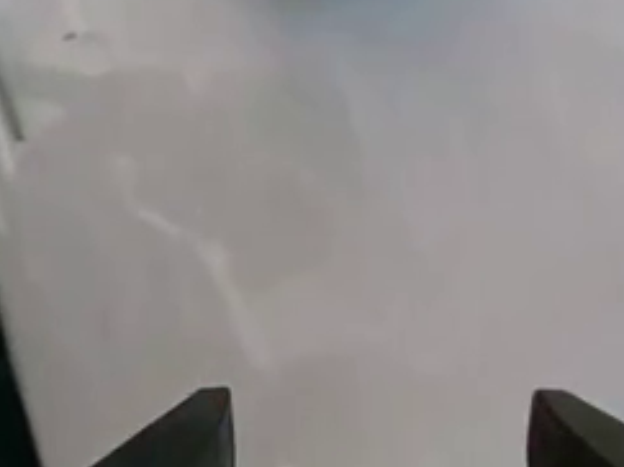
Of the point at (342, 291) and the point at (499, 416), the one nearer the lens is the point at (499, 416).
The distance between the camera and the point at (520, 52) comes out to 11.4 inches.
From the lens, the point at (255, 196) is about 14.6 inches away.
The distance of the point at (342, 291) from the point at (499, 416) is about 3.3 inches.
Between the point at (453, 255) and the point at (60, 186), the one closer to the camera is the point at (453, 255).
